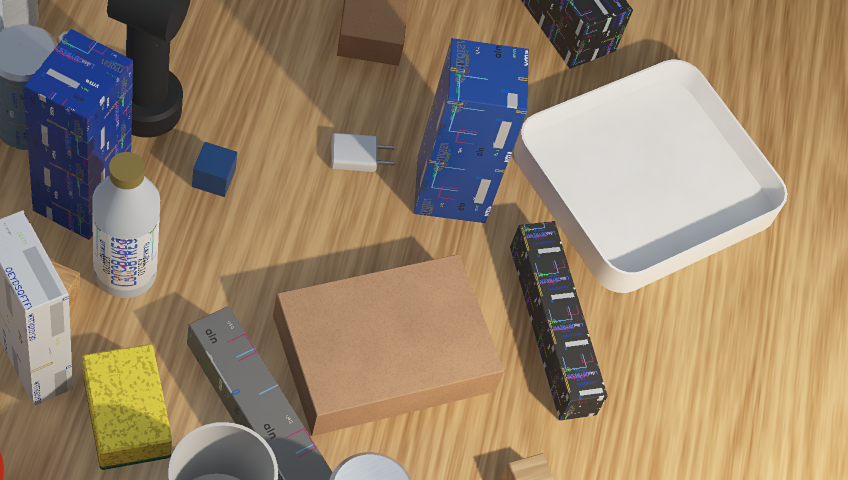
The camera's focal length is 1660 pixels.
the box located at [373, 30]/the spot at pixel [122, 188] closer to camera	The spot at pixel [122, 188]
measured distance the spot at pixel [752, 9] to the spot at pixel [335, 149]	2 feet
distance from camera to the spot at pixel [335, 149]	5 feet
